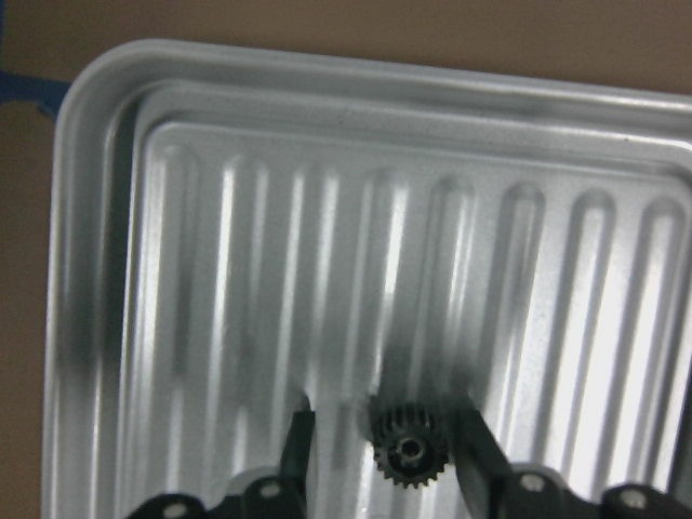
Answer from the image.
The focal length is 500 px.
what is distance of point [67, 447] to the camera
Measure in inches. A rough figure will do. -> 6 inches
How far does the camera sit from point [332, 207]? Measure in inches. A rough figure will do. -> 6 inches
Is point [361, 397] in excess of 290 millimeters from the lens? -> nope
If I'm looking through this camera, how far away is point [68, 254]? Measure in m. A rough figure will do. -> 0.14 meters
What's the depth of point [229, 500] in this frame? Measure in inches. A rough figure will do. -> 5 inches
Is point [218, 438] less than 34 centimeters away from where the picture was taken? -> yep
